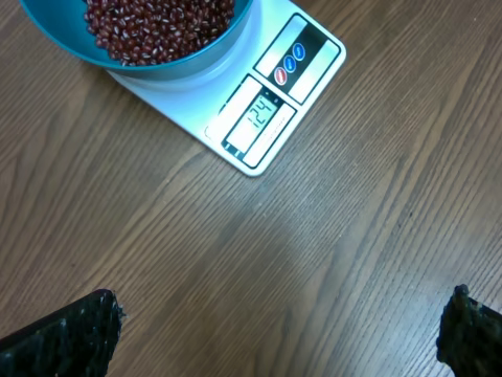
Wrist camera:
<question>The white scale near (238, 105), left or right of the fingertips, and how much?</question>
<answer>left by 0.042 meters</answer>
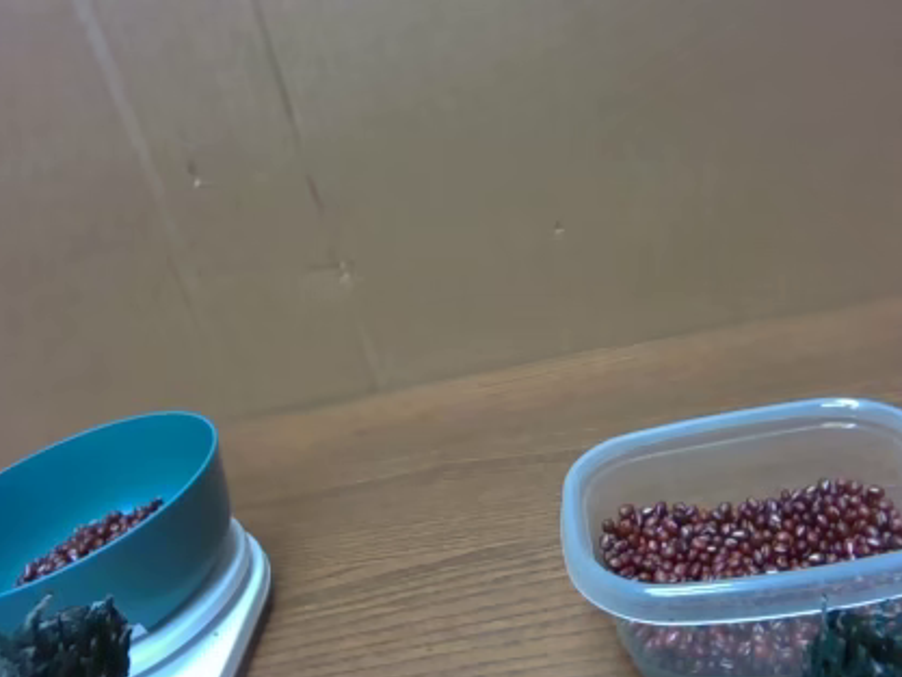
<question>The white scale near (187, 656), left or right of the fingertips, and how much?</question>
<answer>left by 0.145 meters</answer>
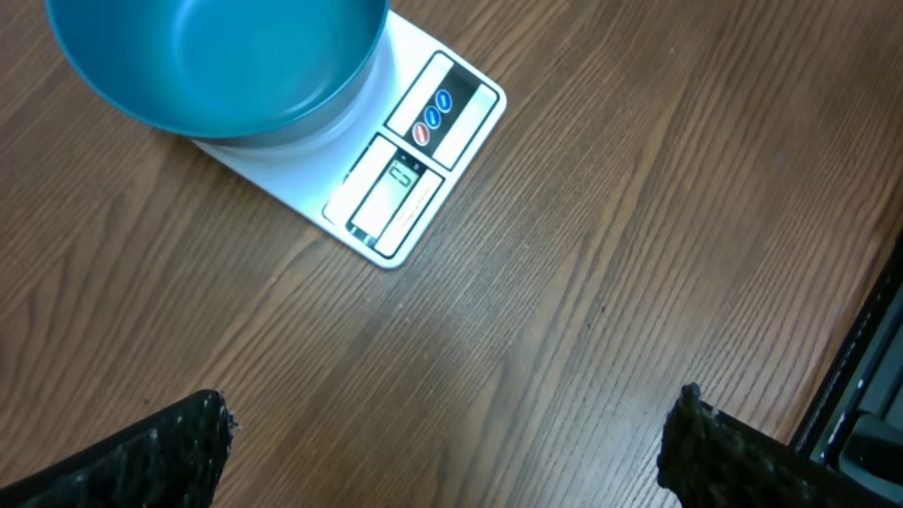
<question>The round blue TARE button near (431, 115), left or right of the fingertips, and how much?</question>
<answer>left by 0.015 meters</answer>
